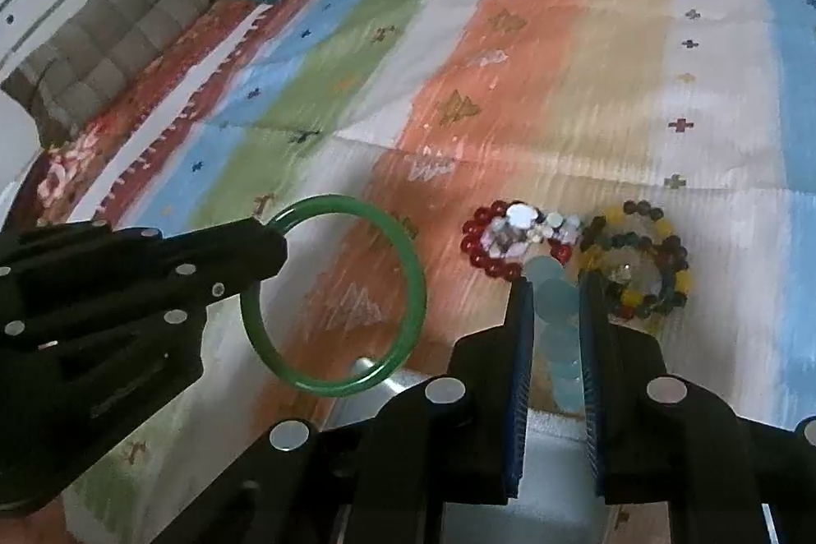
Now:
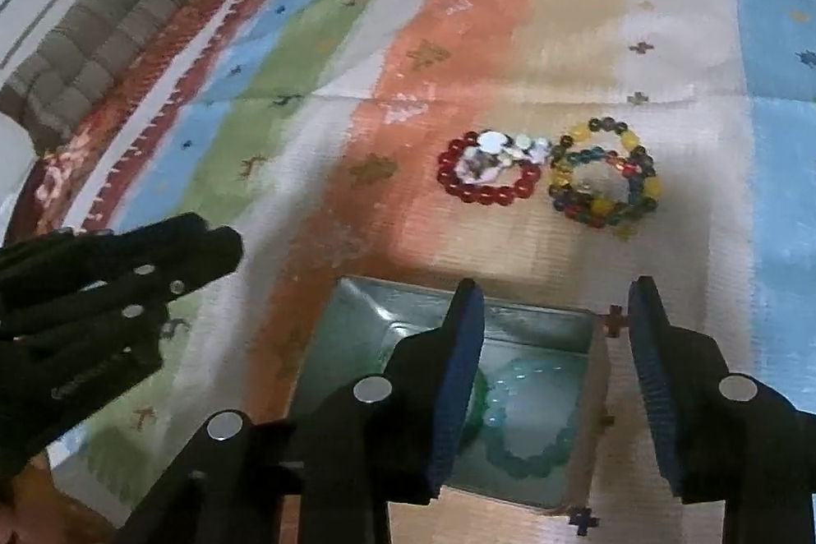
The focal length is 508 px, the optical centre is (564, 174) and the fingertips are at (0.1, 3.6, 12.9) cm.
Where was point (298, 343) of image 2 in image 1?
[304, 406]
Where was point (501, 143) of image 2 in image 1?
[531, 218]
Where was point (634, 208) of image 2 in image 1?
[664, 302]
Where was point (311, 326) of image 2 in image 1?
[318, 393]
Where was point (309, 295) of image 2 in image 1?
[318, 359]
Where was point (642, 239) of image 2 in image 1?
[670, 335]
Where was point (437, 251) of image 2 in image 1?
[458, 327]
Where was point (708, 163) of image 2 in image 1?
[742, 259]
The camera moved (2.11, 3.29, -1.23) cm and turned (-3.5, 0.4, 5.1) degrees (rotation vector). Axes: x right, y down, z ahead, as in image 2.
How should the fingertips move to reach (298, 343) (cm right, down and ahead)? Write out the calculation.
Same point in image 1: (304, 406)
Lens distortion: too large to triangulate
Depth by eye ≈ 27.9 cm
Right of the camera ≈ -16.9 cm
Down from the camera ≈ 10.7 cm
From the fingertips = (right, down, depth) − fingertips = (-16.9, 10.7, 27.9) − (0.1, 3.6, 12.9) = (-17.0, 7.1, 15.0) cm
Between the fingers? no
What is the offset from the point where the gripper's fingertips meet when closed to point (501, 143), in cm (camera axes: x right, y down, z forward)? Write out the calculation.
Same point in image 1: (531, 218)
Lens distortion: small
With the camera's turn undone = (531, 218) rotated by (3.5, -0.4, -5.1) degrees = (530, 190)
Disparity in y = 190 − 143 = 47 px
Pixels from centre = 190 − 174 = 16 px
Depth = (focal length × move down − pixels from centre × move ahead) ÷ disparity = (508 × 3.29 − 16 × (-1.23)) ÷ 47 = (1671.32 − (-19.68)) ÷ 47 = 1691 ÷ 47 = 36.0 cm
Right of the camera = (x − centre x) × depth ÷ focal length = (501 − 564) × 36.0 ÷ 508 = -4.5 cm
Down from the camera = (y − centre y) × depth ÷ focal length = (143 − 174) × 36.0 ÷ 508 = -2.2 cm
From the fingertips = (right, down, depth) − fingertips = (-4.5, -2.2, 36.0) − (0.1, 3.6, 12.9) = (-4.6, -5.8, 23.1) cm
Between the fingers? no
